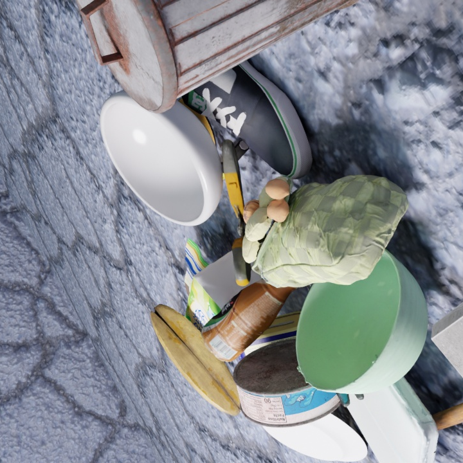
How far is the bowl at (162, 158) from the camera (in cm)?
69.2
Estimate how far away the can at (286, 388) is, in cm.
70.5
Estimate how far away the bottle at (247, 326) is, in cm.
73.9
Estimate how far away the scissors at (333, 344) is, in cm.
66.2
